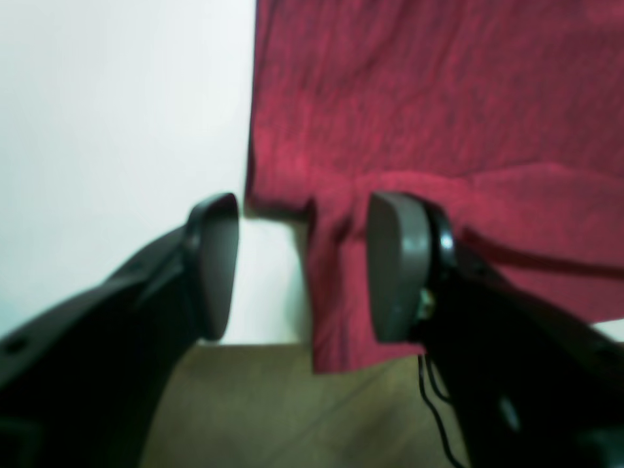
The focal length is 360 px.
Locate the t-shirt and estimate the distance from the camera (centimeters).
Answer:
(471, 129), 14.9 centimeters

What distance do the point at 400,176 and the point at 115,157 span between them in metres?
0.108

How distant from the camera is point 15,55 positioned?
0.109 meters

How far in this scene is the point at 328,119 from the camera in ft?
0.437

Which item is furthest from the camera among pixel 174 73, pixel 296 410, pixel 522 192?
pixel 296 410

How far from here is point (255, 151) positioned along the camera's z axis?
12.6 centimetres

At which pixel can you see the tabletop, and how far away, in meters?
[45, 129], 0.117 meters

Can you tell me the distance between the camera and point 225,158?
13.2 centimetres

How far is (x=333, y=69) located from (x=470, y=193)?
8.1 cm

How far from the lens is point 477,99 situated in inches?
5.74

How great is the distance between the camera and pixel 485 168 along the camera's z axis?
15.8cm

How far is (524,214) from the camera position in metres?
0.169

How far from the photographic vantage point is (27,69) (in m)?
0.111

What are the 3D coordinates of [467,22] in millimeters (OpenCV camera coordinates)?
(59, -80, 135)

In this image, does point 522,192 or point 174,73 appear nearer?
point 174,73

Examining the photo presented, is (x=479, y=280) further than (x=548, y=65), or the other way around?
(x=548, y=65)

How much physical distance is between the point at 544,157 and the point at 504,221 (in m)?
0.033

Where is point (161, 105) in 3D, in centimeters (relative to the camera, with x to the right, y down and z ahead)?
(-5.2, -4.4, 12.2)
